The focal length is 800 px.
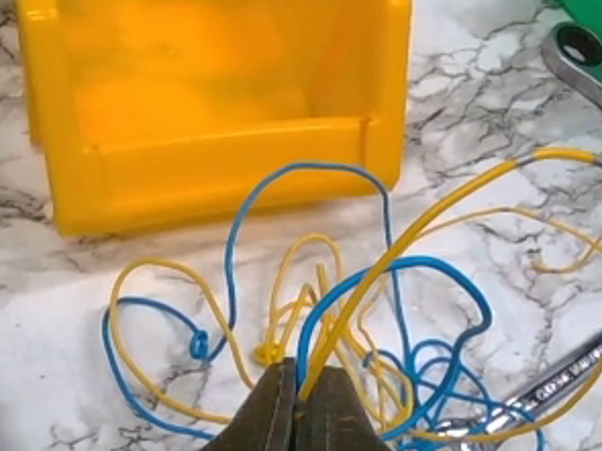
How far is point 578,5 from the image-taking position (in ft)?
1.313

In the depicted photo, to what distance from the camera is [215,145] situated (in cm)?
26.2

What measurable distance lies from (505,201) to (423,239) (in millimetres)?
47

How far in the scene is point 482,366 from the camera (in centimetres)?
29.3

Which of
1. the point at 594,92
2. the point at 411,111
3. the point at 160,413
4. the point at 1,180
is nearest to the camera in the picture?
the point at 160,413

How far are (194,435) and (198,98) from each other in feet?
0.463

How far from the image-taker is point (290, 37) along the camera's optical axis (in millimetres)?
340

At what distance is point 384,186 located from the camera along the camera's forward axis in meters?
0.281

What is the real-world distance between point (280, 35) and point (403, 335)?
0.142m

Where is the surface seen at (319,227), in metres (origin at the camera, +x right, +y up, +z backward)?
(0.007, -0.001, -0.307)

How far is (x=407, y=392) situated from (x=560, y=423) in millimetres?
62

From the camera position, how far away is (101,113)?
307mm

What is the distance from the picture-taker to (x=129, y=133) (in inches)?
12.02

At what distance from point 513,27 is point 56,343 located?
0.267 m

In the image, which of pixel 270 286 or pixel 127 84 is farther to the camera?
pixel 127 84

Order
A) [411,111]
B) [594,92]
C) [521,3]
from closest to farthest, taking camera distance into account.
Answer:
1. [411,111]
2. [594,92]
3. [521,3]

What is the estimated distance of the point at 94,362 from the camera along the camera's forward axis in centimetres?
25.9

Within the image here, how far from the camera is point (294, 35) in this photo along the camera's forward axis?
33.5cm

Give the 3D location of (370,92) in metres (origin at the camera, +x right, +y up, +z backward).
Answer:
(0.024, 0.045, -0.280)

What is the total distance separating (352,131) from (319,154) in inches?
0.54

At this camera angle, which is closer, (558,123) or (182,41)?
(182,41)

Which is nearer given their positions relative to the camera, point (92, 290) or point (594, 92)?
point (92, 290)

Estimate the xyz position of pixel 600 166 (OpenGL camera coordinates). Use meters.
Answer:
(0.136, 0.027, -0.358)
